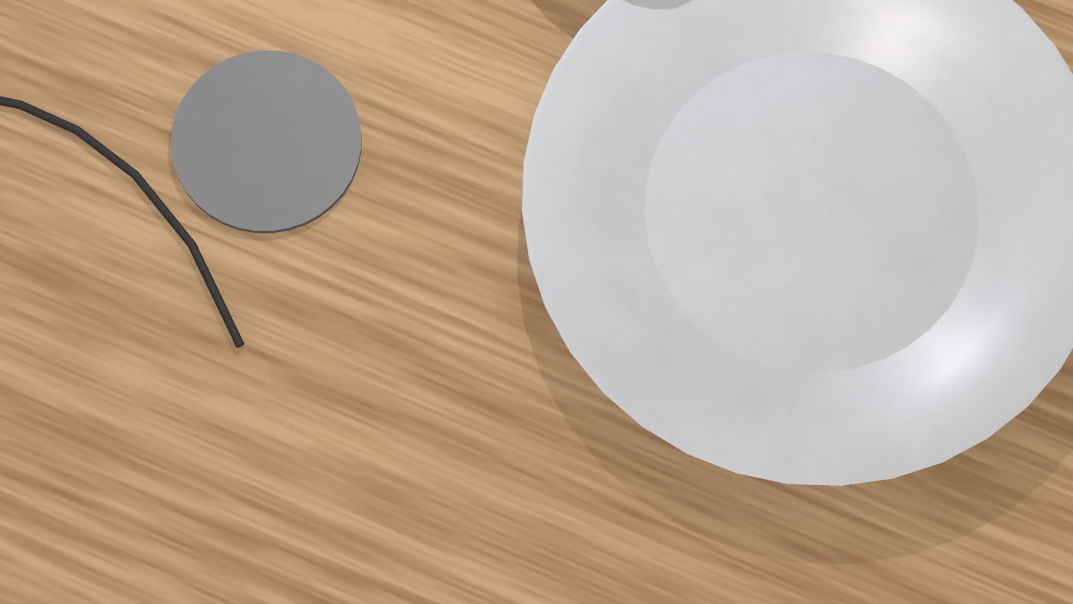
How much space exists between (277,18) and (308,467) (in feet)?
0.71

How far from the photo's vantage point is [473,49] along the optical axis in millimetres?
1338

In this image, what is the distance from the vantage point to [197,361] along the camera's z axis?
1.30 m

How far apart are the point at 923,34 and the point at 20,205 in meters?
0.43

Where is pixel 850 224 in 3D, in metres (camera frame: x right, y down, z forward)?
(0.144, -0.036, 1.313)

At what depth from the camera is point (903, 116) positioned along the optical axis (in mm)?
1327

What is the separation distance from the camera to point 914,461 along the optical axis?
1.26 metres

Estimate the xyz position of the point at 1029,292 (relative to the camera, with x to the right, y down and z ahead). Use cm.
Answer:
(22.4, -0.4, 129.6)

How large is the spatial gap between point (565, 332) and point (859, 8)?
0.695ft

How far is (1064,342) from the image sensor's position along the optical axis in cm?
127.9

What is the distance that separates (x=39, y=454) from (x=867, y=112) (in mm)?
411

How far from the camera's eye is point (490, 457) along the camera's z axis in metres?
1.29

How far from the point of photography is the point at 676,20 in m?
1.33

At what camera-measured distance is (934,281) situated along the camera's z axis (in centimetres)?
130.7

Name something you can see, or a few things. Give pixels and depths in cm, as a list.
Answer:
- coaster [266,142]: 132.0 cm
